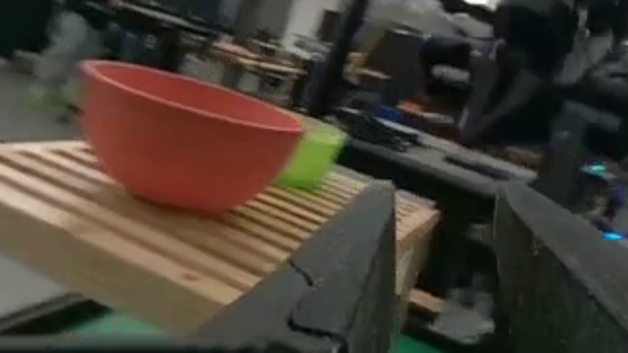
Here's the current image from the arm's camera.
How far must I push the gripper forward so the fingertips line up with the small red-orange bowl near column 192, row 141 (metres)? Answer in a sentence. The approach-axis offset between the TCP and the small red-orange bowl near column 192, row 141 is 0.233 metres.
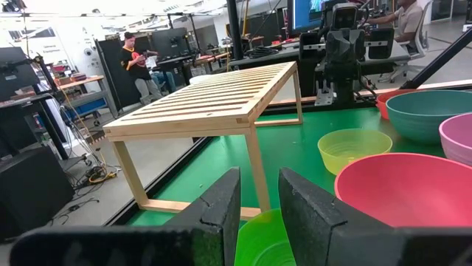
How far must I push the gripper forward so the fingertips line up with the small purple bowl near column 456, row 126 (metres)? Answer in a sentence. The approach-axis offset between the TCP and the small purple bowl near column 456, row 126 is 0.248 metres.
